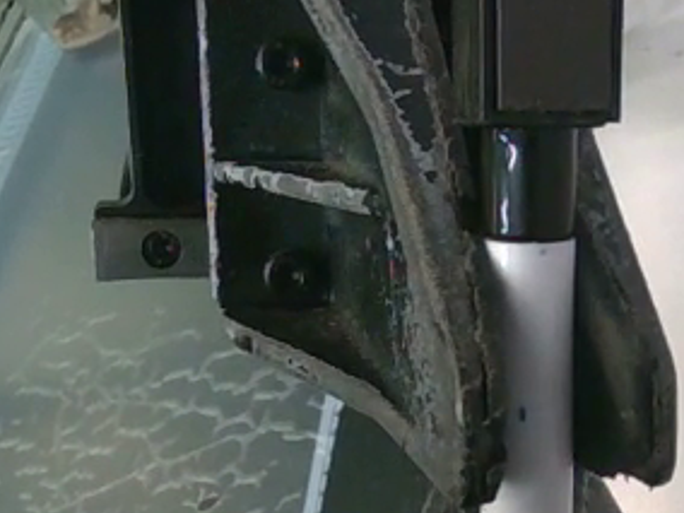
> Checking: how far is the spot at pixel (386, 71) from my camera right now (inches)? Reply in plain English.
The spot at pixel (386, 71) appears at a camera distance of 4.4 inches.
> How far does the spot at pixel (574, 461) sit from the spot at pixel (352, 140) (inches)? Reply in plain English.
Measured in 3D, the distance from the spot at pixel (352, 140) to the spot at pixel (574, 461) is 2.3 inches.
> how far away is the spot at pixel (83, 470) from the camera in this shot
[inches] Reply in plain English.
In this image, the depth of the spot at pixel (83, 470) is roughly 23.2 inches.
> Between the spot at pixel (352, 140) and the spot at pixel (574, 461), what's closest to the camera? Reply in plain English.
Between the spot at pixel (352, 140) and the spot at pixel (574, 461), the one more in the foreground is the spot at pixel (574, 461).
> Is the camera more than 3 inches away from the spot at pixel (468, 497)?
yes
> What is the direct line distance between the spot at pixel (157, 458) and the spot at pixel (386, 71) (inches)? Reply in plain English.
The Euclidean distance from the spot at pixel (157, 458) to the spot at pixel (386, 71) measures 18.9 inches.
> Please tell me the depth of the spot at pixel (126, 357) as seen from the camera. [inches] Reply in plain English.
The depth at the spot at pixel (126, 357) is 24.8 inches.
